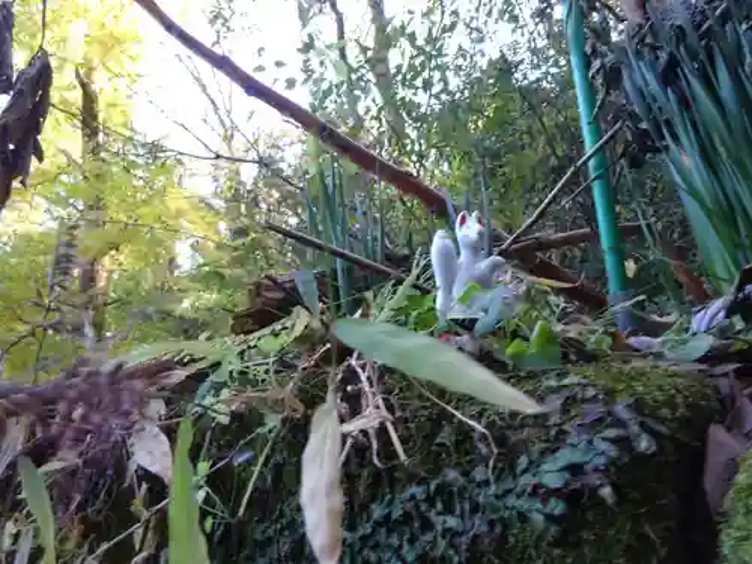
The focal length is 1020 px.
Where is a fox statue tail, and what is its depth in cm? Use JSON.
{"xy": [444, 271], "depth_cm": 91.3}
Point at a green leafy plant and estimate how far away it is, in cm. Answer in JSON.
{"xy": [430, 361], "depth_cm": 57.8}
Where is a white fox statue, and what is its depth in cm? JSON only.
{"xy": [463, 268], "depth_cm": 91.7}
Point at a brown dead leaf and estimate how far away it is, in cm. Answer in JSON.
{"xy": [152, 450], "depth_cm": 80.1}
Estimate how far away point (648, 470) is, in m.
0.696
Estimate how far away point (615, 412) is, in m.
0.714
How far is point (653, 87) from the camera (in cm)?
103.5
